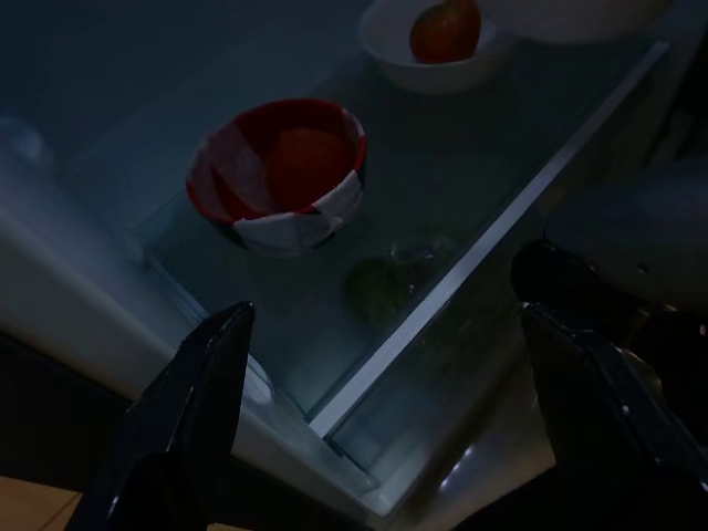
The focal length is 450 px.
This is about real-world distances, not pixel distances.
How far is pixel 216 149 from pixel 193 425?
327 mm

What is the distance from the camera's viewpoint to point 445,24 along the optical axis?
15.59 inches

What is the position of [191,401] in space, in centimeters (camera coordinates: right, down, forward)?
(-2.7, 2.3, 7.2)

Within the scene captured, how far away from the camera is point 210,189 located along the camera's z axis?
353 mm

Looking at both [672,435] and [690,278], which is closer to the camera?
[672,435]

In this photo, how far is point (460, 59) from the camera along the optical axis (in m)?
0.398

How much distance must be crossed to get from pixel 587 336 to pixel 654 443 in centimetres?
2.3

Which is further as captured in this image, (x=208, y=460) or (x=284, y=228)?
(x=284, y=228)

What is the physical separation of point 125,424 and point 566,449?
0.263 feet

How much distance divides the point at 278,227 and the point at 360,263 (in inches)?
7.30

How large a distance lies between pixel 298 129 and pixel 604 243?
24.0 cm

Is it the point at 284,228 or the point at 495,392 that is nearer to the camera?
the point at 284,228

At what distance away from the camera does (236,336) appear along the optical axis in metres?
0.094

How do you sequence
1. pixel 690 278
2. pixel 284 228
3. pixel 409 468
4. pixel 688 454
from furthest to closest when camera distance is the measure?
pixel 409 468 > pixel 284 228 > pixel 690 278 > pixel 688 454

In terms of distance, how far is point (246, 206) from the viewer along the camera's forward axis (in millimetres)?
378

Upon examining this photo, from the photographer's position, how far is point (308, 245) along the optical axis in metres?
0.347

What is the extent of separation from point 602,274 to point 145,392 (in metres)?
0.291

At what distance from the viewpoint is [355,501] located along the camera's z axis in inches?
12.63

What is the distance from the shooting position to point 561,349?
89 mm

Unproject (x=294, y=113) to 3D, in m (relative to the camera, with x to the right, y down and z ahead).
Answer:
(-0.052, -0.120, 0.360)

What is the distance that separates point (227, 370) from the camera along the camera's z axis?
8.8 centimetres

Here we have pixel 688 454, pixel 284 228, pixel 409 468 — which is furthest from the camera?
pixel 409 468

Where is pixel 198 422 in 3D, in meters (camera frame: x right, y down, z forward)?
(-0.026, 0.026, 0.072)
